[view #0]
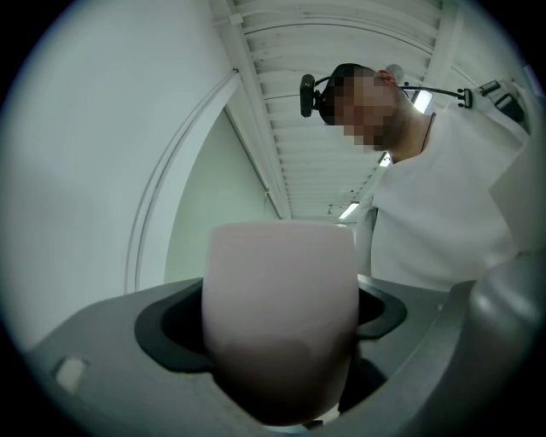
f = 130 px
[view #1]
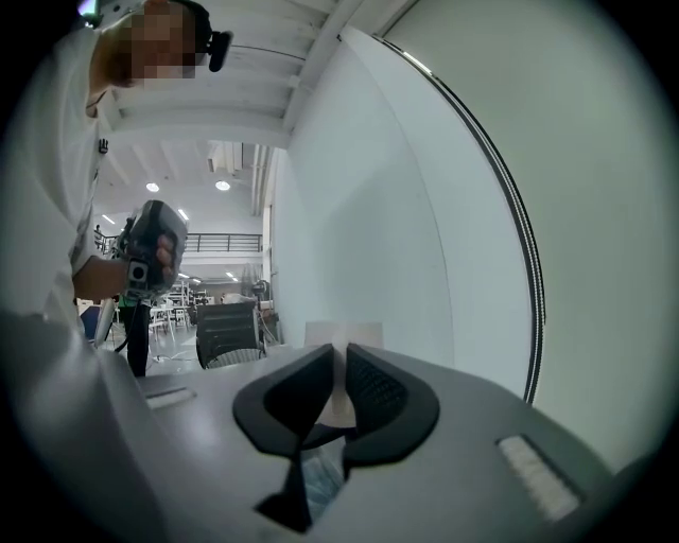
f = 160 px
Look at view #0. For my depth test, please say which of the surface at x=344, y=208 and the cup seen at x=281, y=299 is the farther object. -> The surface at x=344, y=208.
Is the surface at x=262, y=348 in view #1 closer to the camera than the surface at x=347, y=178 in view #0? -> Yep.
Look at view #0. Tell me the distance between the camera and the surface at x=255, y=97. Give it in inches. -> 39.9 inches.
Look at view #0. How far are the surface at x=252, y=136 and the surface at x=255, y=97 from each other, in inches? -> 17.9 inches.
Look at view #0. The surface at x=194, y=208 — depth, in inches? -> 29.7 inches.
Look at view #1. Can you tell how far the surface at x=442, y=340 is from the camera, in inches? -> 8.3 inches.
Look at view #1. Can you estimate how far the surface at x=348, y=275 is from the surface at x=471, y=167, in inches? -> 14.5 inches.
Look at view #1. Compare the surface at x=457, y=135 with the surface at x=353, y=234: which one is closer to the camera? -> The surface at x=457, y=135.
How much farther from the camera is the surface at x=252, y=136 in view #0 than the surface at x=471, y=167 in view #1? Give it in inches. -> 49.2 inches.
